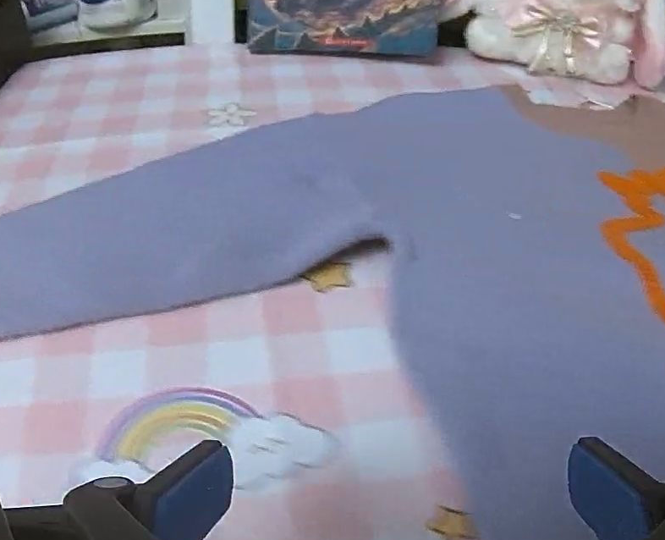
[request] I want to know how far the spot at (99, 19) is from the spot at (600, 156). [inches]
[reply] The 3D distance between the spot at (99, 19) and the spot at (600, 156) comes to 19.7 in.
[request] How far away from the viewer does the spot at (232, 158) sit? [inches]
[reply] From the lens, the spot at (232, 158) is about 15.0 in away.
[request] Looking at this photo, what's the depth of the spot at (99, 19)? [inches]
[reply] The distance between the lens and the spot at (99, 19) is 23.2 in.
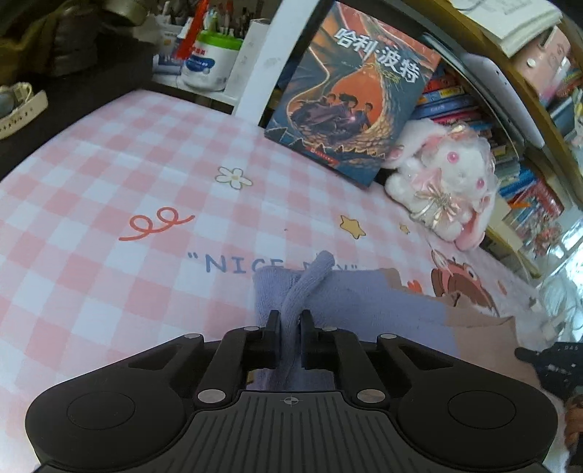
[request] I want to know how far the spot at (104, 71) is from the spot at (379, 30). [inches]
[reply] The 3D distance between the spot at (104, 71) and the spot at (379, 30) comes to 14.4 in.
[request] How far away from the viewer does the spot at (379, 30) sit? [inches]
[reply] From the lens, the spot at (379, 30) is about 10.4 in away.
[request] Looking at this photo, what's the depth of the spot at (104, 71)? [inches]
[reply] The distance between the lens and the spot at (104, 71) is 8.9 in.
